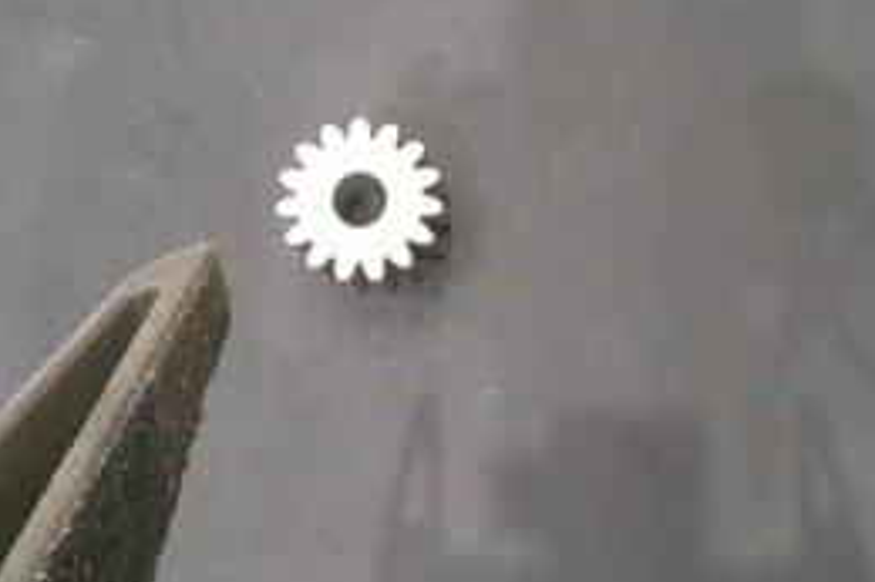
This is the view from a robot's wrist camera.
A gripper closing on the silver round-toothed larger gear at (365, 206) needs an opening of about 3.9 centimeters.
